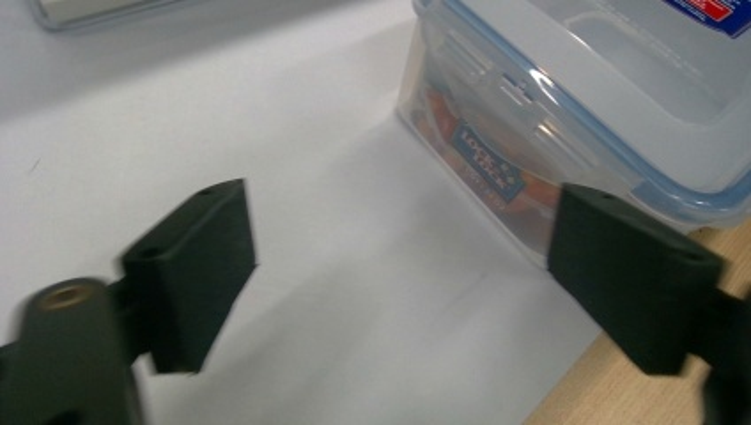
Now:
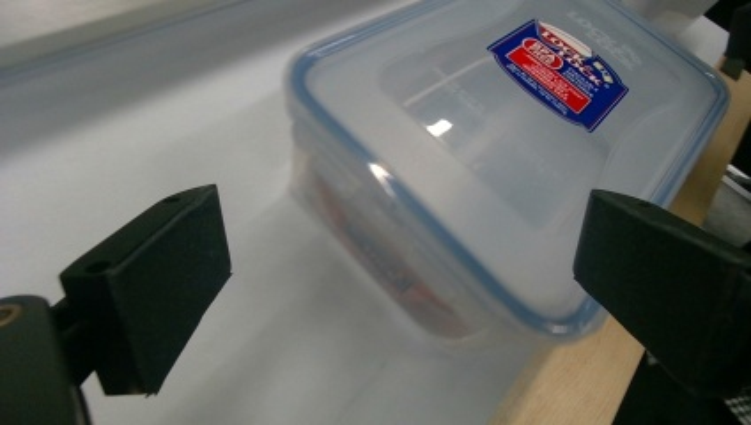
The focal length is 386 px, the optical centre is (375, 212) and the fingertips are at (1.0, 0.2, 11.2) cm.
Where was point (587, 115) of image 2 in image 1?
[728, 24]
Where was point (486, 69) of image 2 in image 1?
out of view
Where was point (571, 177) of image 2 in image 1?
[715, 76]
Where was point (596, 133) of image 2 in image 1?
[739, 40]
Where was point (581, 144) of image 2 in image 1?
[725, 48]
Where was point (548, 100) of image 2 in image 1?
[683, 7]
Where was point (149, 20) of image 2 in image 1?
out of view
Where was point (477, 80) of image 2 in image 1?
out of view
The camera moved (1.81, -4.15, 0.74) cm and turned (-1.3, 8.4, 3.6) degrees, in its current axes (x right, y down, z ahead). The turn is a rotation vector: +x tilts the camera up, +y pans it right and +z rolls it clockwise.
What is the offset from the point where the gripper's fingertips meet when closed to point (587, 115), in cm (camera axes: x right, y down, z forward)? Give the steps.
Match in image 1: (728, 24)
Lens distortion: small
With the camera's turn undone = (728, 24) rotated by (1.3, -8.4, -3.6) degrees = (628, 16)
Parallax in y = 16 - 115 = -99 px
Pixels from centre = 16 - 212 = -196 px
Depth = (focal length · move down - pixels from centre · move ahead) / parallax = (386 · (-4.15) - (-196) · 0.74) / (-99) = (-1601.9 - (-145.04)) / (-99) = -1456.86 / (-99) = 14.7 cm
Right of the camera = (x - centre x) · depth / focal length = (587 - 375) · 14.7 / 386 = 8.1 cm
Down from the camera = (y - centre y) · depth / focal length = (115 - 212) · 14.7 / 386 = -3.7 cm
From the fingertips = (right, down, depth) - fingertips = (8.1, -3.7, 14.7) - (1.0, 0.2, 11.2) = (7.1, -3.9, 3.5) cm
Is that point where the fingertips would close? no
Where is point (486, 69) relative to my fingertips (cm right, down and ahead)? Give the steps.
Match in image 1: out of view, so can't triangulate
Estimated depth ≈ 14.9 cm
Right of the camera = (x - centre x) · depth / focal length = (486 - 375) · 14.9 / 386 = 4.3 cm
Down from the camera = (y - centre y) · depth / focal length = (69 - 212) · 14.9 / 386 = -5.5 cm
From the fingertips = (right, down, depth) - fingertips = (4.3, -5.5, 14.9) - (1.0, 0.2, 11.2) = (3.3, -5.7, 3.7) cm
Is that point where the fingertips would close? no
